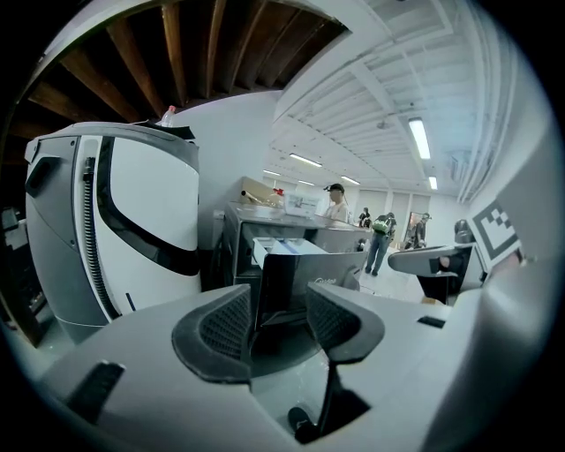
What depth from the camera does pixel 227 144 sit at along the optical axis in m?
1.332

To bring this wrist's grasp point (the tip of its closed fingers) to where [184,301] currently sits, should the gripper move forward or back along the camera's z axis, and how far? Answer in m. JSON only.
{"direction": "back", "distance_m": 0.047}

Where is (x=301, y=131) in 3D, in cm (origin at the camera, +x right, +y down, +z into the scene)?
(43.1, -203.0, 257.3)

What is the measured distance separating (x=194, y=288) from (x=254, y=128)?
1.778 metres

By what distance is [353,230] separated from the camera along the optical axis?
1.437 ft

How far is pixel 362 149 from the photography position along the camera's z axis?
2.828 metres

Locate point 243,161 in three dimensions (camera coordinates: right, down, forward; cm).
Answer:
(-47.4, -77.4, 151.1)

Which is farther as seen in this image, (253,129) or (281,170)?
(281,170)

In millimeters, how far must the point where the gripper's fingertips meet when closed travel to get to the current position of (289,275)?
55

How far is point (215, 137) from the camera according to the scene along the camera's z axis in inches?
48.53

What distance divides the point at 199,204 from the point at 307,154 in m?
3.596

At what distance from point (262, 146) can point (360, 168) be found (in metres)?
3.915

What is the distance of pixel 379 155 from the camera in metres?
2.850

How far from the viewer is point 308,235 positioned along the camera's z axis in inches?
14.28

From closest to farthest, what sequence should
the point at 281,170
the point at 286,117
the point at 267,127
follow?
1. the point at 267,127
2. the point at 286,117
3. the point at 281,170

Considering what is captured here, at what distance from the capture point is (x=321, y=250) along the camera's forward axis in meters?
0.331

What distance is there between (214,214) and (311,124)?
2.585 meters

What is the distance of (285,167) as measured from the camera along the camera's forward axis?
480.2cm

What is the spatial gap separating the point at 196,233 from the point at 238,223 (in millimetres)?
303

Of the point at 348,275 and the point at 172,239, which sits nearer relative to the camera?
the point at 348,275

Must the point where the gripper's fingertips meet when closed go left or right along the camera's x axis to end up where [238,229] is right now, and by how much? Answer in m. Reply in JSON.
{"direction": "left", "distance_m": 0.100}

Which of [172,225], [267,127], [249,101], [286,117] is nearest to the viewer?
[172,225]

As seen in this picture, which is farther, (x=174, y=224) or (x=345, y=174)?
(x=345, y=174)

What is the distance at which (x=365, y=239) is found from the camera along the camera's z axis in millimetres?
491

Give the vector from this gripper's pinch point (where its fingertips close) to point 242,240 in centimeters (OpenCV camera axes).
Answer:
(-9.5, -1.7, 17.4)

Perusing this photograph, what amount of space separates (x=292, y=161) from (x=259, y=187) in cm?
337.4

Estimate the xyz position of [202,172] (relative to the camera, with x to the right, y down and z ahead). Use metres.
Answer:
(-0.866, -0.564, 1.279)
